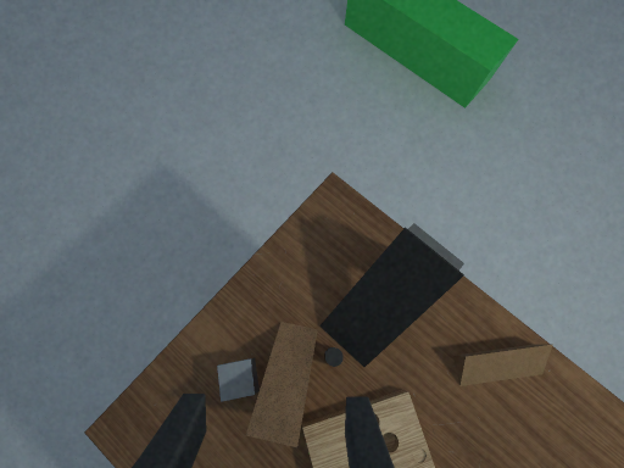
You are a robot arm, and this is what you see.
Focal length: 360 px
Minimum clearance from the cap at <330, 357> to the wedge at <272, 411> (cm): 1.7 cm
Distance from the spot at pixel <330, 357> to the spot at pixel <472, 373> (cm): 20.9 cm
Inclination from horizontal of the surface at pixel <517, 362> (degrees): 46 deg
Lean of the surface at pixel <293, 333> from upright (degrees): 46 deg
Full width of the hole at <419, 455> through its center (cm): 1.8 cm
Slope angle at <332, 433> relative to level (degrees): 0 deg
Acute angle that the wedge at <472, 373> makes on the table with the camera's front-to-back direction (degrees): 79 deg
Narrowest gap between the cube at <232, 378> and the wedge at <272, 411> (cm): 0.8 cm
